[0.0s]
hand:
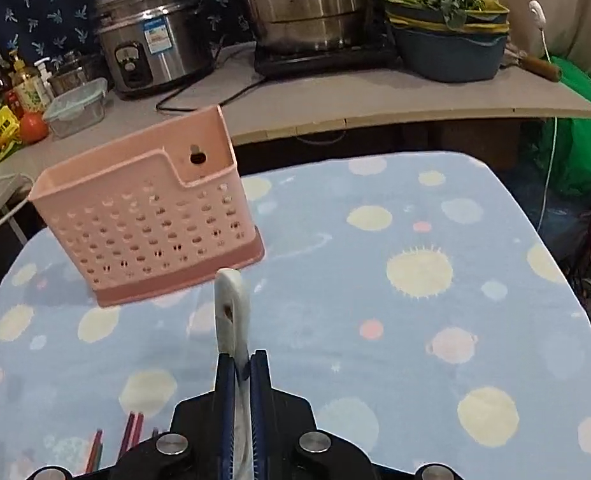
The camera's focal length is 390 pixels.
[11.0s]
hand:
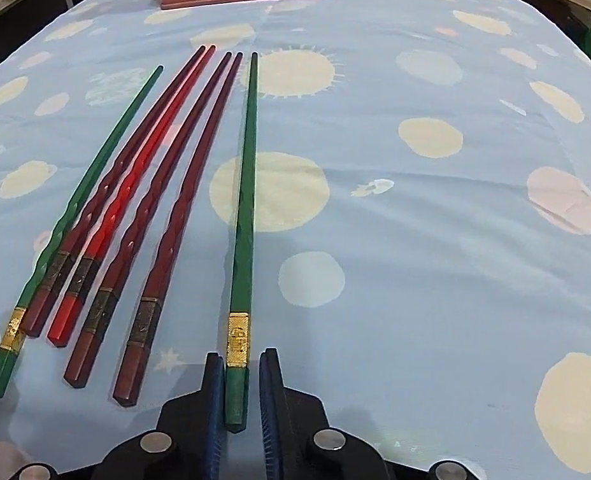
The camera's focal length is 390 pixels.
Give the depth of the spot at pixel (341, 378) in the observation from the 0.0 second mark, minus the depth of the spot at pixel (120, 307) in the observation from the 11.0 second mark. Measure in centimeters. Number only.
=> 13.7
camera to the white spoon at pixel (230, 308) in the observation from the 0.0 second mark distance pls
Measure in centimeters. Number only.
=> 10.7
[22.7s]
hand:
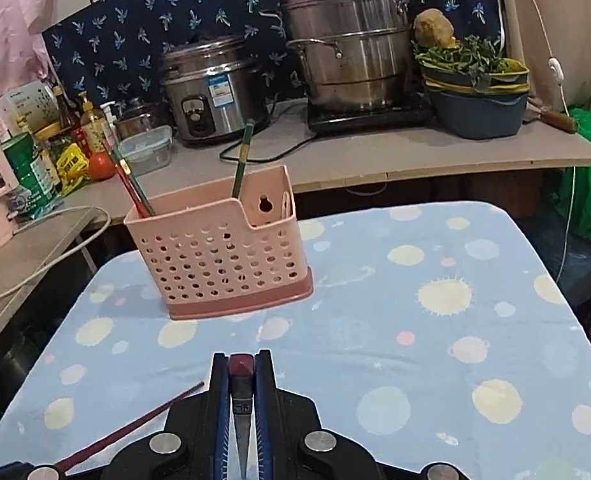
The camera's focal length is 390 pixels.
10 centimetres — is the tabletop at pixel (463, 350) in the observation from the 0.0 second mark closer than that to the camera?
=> Nope
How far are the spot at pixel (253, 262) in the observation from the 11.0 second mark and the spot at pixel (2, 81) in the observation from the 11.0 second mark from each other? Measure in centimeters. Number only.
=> 35.7
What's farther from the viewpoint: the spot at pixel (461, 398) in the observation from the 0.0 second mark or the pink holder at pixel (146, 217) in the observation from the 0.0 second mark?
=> pink holder at pixel (146, 217) in the observation from the 0.0 second mark
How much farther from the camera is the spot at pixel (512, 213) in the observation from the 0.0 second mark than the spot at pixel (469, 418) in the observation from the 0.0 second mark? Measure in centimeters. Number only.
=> 15.7
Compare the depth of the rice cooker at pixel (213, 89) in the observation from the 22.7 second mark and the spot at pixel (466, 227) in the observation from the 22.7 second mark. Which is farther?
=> rice cooker at pixel (213, 89) in the observation from the 22.7 second mark
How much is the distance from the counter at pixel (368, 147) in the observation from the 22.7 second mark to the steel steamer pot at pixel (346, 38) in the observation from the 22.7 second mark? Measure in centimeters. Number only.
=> 22.8
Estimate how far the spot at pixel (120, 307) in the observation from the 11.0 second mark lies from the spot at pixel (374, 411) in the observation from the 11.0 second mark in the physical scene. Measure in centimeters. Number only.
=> 10.1
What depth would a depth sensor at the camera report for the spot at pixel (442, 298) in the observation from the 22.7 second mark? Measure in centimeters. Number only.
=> 41.8
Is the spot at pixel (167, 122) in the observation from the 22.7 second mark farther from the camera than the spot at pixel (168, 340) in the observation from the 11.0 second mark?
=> Yep
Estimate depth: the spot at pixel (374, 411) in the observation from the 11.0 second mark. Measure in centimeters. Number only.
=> 11.7
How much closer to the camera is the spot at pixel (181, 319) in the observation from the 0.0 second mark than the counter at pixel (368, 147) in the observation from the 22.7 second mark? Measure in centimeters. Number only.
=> 42.3
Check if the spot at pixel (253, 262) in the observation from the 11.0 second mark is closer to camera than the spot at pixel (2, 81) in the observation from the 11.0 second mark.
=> Yep
